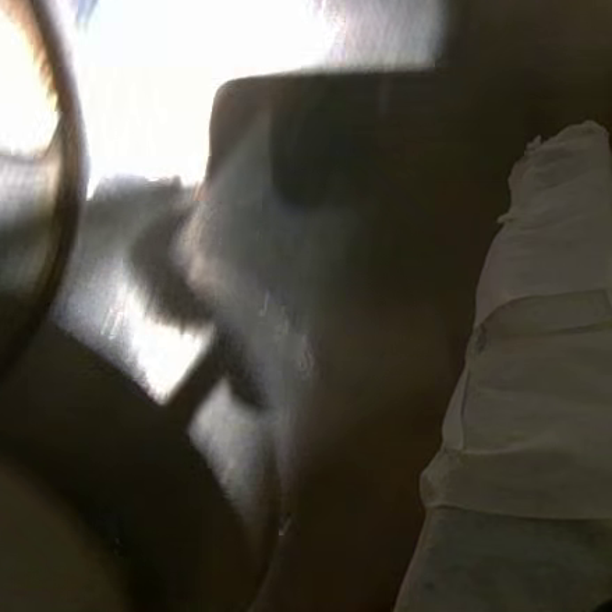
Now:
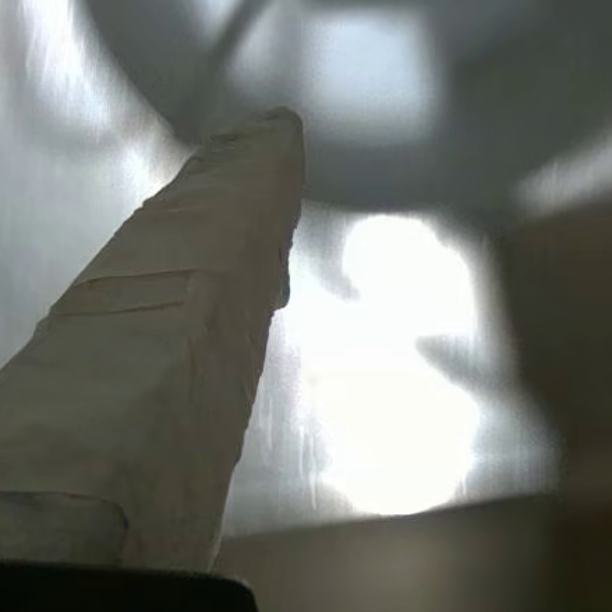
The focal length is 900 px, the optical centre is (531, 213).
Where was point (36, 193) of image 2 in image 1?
out of view
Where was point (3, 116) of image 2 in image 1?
out of view
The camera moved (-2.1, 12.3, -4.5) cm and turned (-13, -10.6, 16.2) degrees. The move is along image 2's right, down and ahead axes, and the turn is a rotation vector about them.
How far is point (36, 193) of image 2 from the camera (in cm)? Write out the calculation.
In image 1: out of view, so can't triangulate
Depth by eye ≈ 24.9 cm
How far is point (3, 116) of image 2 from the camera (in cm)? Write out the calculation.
In image 1: out of view, so can't triangulate
Depth by eye ≈ 23.8 cm
